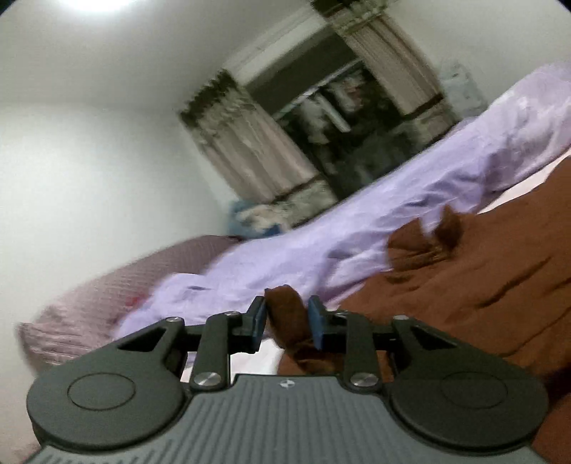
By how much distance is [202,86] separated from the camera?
2768 mm

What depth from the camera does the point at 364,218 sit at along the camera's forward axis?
2.116 ft

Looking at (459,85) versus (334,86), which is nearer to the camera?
(459,85)

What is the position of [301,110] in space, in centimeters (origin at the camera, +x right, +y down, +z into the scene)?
(12.6, -167.3, 311.0)

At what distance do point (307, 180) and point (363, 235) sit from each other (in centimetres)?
212.6

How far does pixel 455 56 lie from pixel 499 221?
2335mm

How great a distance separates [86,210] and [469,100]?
3314 mm

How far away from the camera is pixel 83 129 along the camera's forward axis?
174.5 centimetres

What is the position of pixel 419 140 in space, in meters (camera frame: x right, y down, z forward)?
(1.239, -0.979, 2.233)

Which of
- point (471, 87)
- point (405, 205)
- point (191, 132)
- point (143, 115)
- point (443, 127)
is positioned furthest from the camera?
point (191, 132)

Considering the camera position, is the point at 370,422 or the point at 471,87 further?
the point at 471,87

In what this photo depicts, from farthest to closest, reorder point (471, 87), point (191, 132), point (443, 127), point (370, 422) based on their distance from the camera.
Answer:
1. point (191, 132)
2. point (443, 127)
3. point (471, 87)
4. point (370, 422)

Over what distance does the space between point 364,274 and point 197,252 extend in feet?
5.85

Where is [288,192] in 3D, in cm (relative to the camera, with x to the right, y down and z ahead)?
(-3.3, -48.8, 264.3)

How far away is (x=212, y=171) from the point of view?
3.06 meters

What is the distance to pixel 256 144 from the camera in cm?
270.0

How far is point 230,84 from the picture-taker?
8.698ft

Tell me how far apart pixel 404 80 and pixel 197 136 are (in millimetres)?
2480

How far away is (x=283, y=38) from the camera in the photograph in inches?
94.98

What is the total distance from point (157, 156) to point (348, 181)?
234.2 centimetres

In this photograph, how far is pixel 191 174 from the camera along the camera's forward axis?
9.296 feet

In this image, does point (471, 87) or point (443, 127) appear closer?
point (471, 87)

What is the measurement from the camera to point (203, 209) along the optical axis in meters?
2.77
